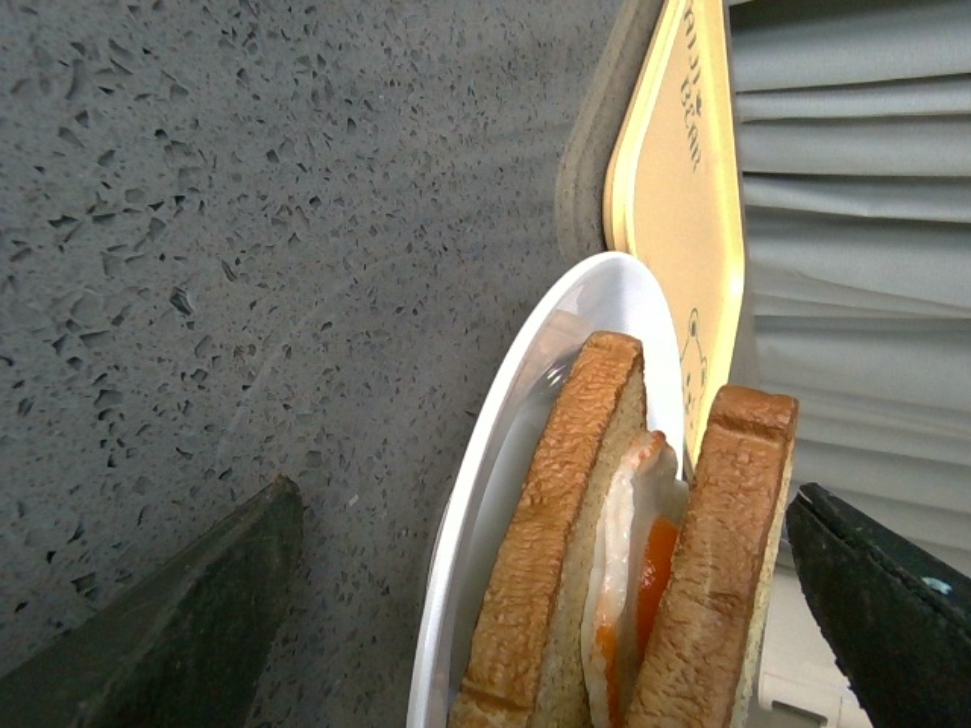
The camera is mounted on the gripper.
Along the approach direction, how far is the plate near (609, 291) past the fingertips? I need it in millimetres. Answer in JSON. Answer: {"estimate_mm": 82}
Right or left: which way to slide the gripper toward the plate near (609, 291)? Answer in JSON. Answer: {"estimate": "right"}
